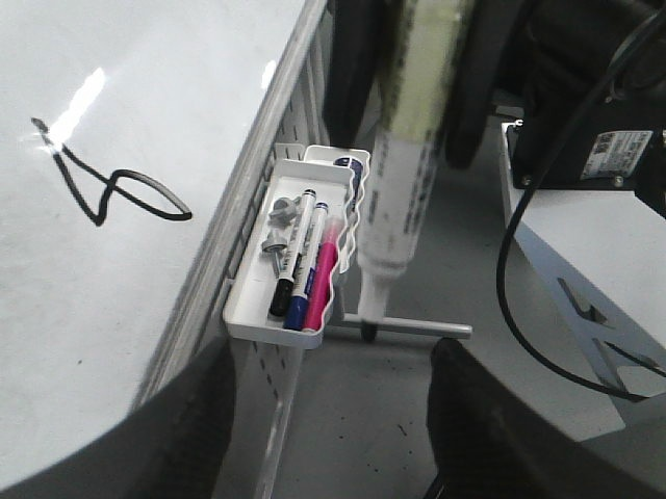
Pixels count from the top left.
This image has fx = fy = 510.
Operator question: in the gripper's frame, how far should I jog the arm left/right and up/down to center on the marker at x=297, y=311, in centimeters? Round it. 3 left, 15 down
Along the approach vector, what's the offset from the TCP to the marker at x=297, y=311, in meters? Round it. 0.29
